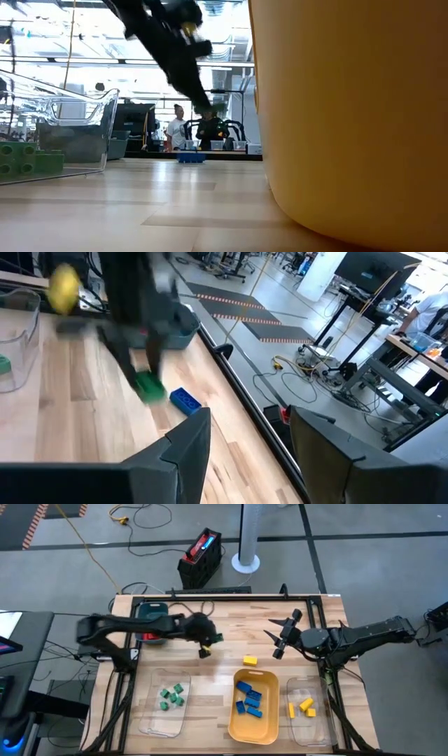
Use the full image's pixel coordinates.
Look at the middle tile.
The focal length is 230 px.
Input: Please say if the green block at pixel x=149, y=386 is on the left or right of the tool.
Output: Left.
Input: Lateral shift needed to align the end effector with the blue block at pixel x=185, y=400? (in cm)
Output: Left: 9.9 centimeters.
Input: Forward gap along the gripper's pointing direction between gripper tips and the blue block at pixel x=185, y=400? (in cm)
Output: 33.8 centimeters.
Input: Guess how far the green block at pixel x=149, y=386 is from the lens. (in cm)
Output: 32.5 centimeters.
